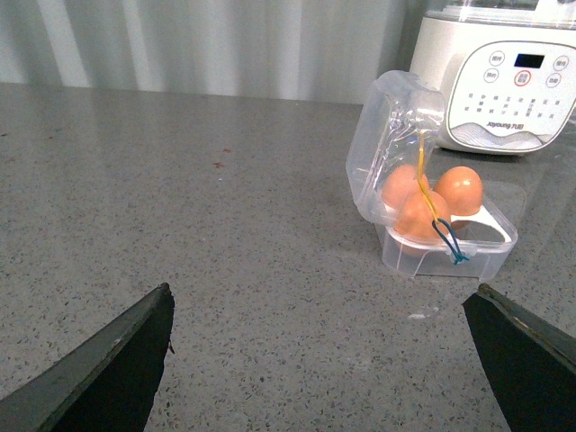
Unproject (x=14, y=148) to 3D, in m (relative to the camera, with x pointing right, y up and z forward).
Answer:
(-0.352, 0.093, 0.458)

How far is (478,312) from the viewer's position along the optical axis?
95mm

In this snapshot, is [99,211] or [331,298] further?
[99,211]

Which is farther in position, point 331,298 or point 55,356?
point 331,298

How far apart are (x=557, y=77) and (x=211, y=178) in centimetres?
42.6

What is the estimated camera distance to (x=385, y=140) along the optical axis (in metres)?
0.228

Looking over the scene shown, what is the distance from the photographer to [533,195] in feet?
1.381

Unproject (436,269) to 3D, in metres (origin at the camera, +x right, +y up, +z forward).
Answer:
(0.113, -0.037, 0.273)

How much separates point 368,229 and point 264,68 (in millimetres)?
490

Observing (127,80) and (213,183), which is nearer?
(213,183)

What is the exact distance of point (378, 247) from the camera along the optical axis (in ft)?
1.015

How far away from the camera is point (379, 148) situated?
0.234 metres

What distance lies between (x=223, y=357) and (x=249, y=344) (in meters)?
0.017

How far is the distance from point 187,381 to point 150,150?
1.161ft

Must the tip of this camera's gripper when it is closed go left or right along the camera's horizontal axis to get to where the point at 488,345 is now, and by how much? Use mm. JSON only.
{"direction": "right", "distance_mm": 43}

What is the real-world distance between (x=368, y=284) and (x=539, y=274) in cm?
14.4

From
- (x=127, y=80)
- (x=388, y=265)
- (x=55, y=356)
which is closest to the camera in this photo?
(x=55, y=356)

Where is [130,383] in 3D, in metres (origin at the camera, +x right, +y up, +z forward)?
(-0.034, -0.035, 0.077)

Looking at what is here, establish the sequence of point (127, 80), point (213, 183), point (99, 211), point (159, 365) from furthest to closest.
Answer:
1. point (127, 80)
2. point (213, 183)
3. point (99, 211)
4. point (159, 365)

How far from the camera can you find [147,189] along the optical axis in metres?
0.380

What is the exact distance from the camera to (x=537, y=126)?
17.90 inches

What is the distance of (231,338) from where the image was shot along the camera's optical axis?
21.9cm

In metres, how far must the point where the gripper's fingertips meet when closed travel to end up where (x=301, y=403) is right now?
0.111

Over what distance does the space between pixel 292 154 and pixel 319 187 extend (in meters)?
0.100

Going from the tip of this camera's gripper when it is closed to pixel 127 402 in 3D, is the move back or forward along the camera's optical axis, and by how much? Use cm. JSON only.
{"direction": "back", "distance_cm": 2.5}

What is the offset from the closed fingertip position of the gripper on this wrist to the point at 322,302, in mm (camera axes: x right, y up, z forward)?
(15, -35, 147)

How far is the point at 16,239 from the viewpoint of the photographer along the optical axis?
0.299 metres
